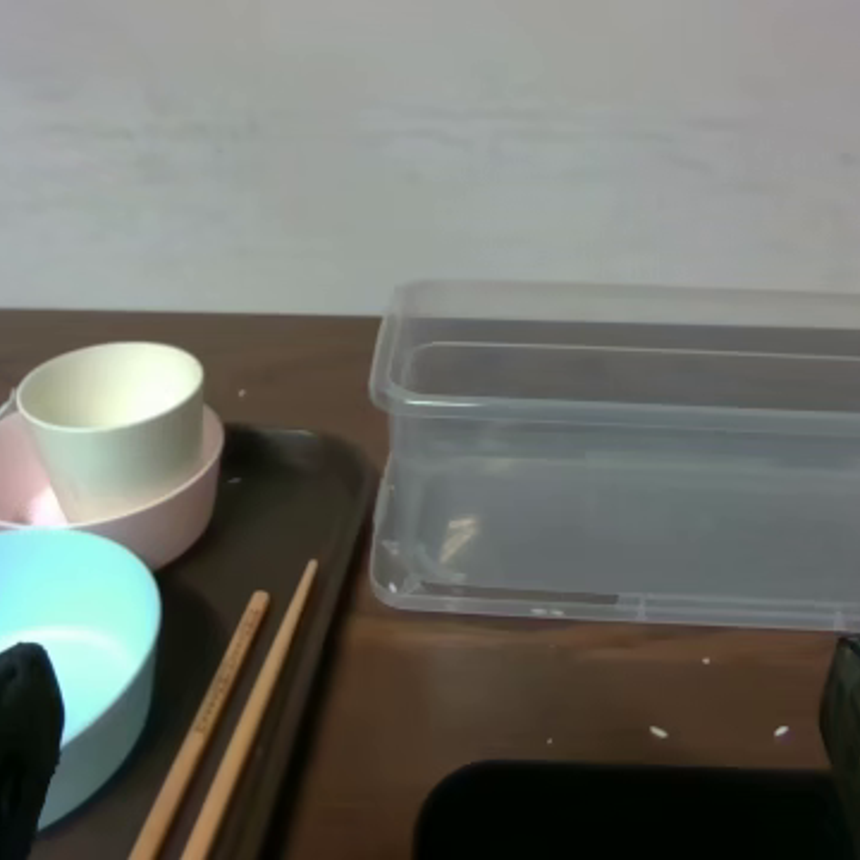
- Starting at the gripper's fingertips, how far do you go along each camera axis (x right, y down, z forward) to get to the cup? Answer in millimetres as x, y, z.
= (-142, -48, 256)
